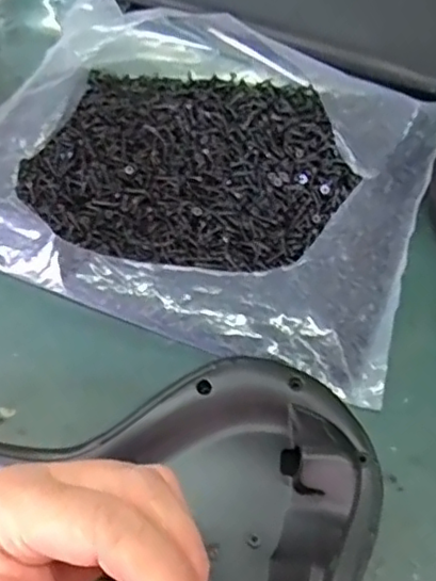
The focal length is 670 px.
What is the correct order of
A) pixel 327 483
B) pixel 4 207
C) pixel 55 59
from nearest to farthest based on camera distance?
pixel 327 483 → pixel 4 207 → pixel 55 59

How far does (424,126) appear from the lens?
0.450 meters

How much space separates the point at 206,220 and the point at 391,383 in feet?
0.490

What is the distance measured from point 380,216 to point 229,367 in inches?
6.35

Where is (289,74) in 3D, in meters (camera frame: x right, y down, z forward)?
(0.050, -0.154, 0.489)

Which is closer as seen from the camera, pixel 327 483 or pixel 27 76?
pixel 327 483

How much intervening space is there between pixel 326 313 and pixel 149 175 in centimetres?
14.5

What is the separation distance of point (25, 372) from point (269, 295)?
0.496 feet

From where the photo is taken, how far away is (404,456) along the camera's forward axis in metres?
0.367

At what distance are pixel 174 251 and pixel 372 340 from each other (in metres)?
0.129

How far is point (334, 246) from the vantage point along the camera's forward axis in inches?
16.01

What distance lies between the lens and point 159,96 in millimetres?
470

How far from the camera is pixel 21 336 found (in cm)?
39.7

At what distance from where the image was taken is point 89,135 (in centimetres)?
44.3

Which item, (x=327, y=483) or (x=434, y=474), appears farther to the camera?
(x=434, y=474)

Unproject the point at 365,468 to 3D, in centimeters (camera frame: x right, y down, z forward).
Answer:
(6.8, 8.3, 31.1)

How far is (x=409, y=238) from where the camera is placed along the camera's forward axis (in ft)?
1.377

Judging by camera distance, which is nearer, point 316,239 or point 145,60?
point 316,239

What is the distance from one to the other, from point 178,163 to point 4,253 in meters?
0.126

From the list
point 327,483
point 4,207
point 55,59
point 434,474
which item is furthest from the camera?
point 55,59

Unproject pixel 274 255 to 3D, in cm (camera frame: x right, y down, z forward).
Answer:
(3.4, -2.1, 41.1)

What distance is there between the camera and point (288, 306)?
1.282 feet

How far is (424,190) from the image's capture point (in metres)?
0.431
